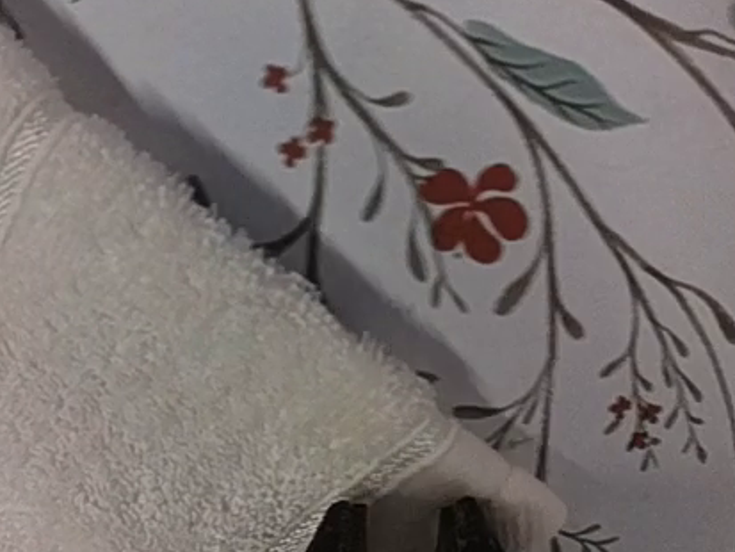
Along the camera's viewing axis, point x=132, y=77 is 8.2 centimeters out.
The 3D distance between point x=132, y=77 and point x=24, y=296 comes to 3.8 centimeters.
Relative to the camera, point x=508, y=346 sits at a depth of 9.3 centimeters.
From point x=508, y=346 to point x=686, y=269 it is 3.2 centimeters.
